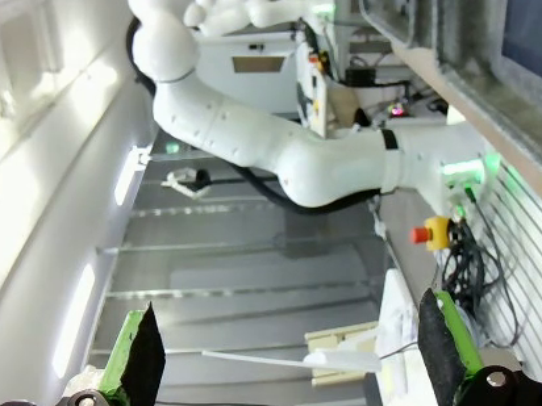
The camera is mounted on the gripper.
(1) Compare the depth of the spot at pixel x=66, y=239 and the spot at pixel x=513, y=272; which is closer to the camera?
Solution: the spot at pixel x=513, y=272
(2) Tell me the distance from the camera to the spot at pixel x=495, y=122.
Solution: 0.41 metres
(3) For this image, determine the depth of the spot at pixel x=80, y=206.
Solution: 3.33 metres
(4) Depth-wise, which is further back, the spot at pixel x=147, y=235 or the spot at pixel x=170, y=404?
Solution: the spot at pixel x=147, y=235
